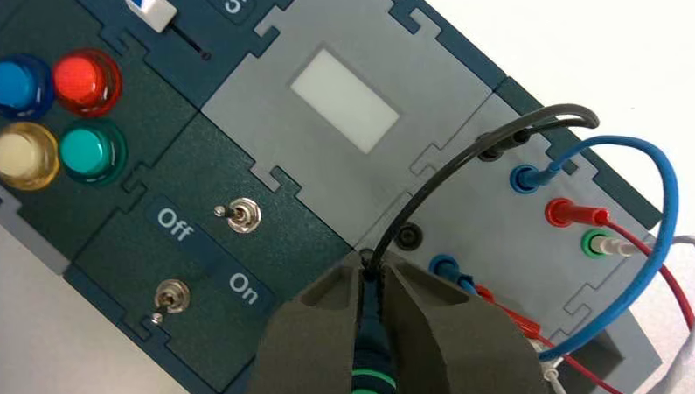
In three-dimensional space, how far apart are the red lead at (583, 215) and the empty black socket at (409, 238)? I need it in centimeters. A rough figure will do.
7
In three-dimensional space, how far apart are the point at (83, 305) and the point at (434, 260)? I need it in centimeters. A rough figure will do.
26
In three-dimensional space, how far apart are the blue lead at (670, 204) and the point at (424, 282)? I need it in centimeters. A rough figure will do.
6
